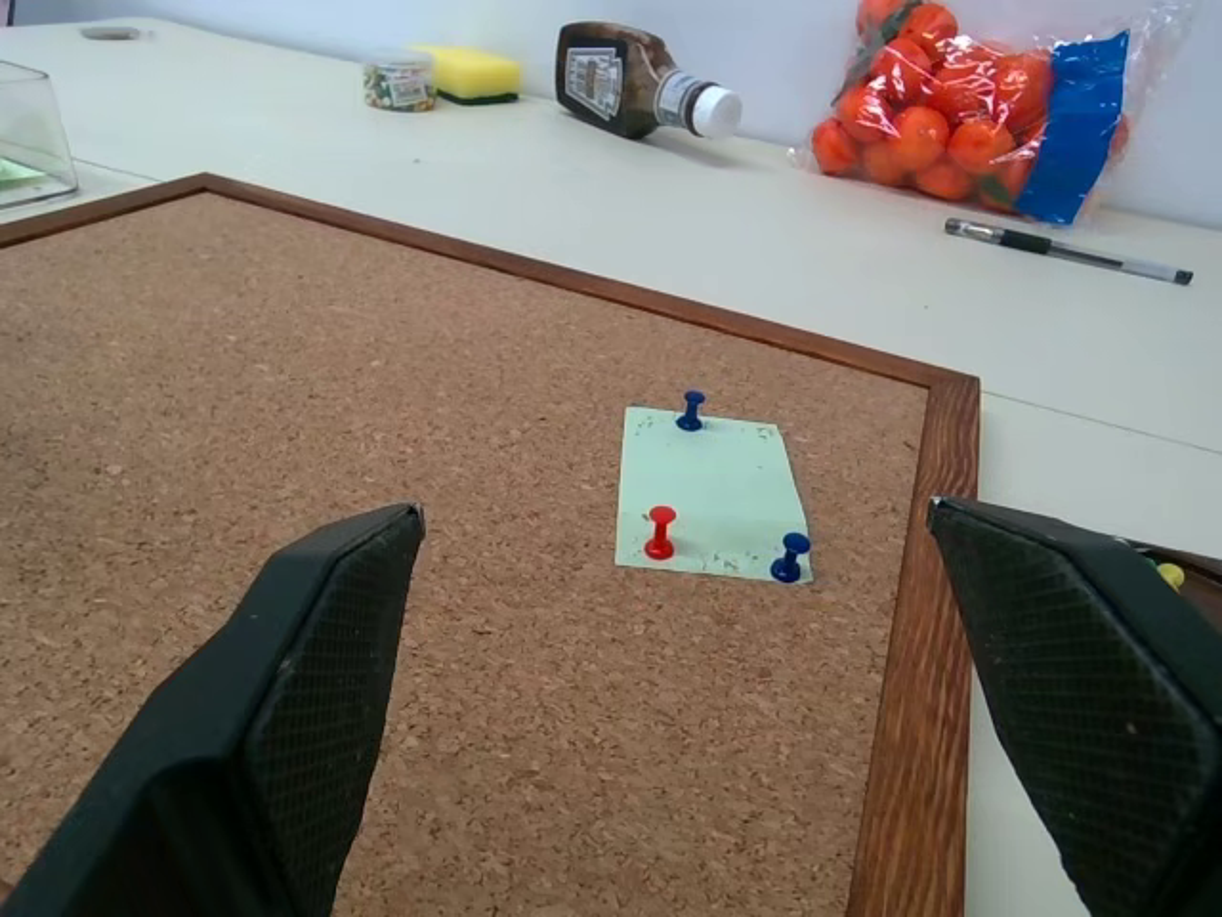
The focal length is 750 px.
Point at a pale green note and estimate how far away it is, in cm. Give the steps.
Position in the image: (722, 476)
Edge pixels: (621, 485), (800, 504)
Size in pixels = √((800 - 621)² + (504 - 485)²) = 180 px
Real size ≈ 5.1 cm
Depth = focal length · real size / size in pixels = 750 · 5.1 / 180 = 21.2 cm
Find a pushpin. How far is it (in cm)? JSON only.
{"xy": [787, 568], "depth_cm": 18.6}
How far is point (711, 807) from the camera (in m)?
0.135
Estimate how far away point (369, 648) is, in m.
0.083
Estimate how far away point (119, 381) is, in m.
0.228
